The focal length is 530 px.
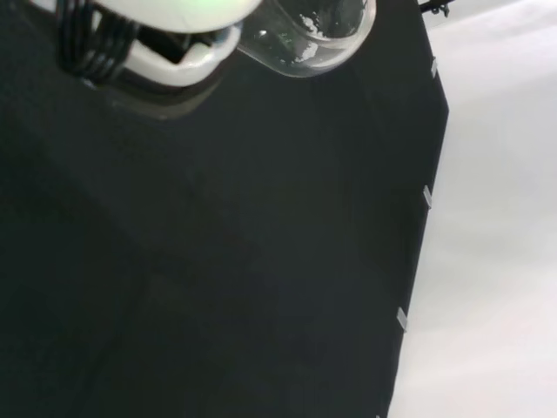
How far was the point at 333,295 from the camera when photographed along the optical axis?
0.627 metres

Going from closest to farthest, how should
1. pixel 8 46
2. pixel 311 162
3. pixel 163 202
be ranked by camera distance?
pixel 8 46
pixel 163 202
pixel 311 162

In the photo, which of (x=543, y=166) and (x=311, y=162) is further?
(x=543, y=166)

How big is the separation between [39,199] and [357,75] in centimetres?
50.0

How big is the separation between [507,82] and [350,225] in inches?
22.70

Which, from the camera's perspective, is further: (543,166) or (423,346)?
(543,166)

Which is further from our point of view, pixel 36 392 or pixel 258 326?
pixel 258 326

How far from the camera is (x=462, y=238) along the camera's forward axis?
2.850 ft

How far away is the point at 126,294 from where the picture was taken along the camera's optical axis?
366mm

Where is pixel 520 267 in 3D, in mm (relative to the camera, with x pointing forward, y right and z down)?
(789, 351, 85)

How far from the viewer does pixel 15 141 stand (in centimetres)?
30.3

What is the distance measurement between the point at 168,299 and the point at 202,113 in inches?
6.07

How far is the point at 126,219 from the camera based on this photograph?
14.49 inches

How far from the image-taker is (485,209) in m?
0.883

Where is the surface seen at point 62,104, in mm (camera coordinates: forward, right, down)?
(330, -135, -65)

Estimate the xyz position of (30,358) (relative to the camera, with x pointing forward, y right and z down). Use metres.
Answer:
(0.305, -0.142, 0.084)

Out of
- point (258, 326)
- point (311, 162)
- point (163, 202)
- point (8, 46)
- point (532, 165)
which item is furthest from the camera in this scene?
point (532, 165)

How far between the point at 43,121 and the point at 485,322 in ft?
2.143

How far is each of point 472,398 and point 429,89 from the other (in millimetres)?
551

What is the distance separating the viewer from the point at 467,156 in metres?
0.973

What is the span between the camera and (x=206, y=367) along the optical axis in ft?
1.415

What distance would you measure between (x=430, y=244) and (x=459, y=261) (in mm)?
63

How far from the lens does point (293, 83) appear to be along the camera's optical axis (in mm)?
572
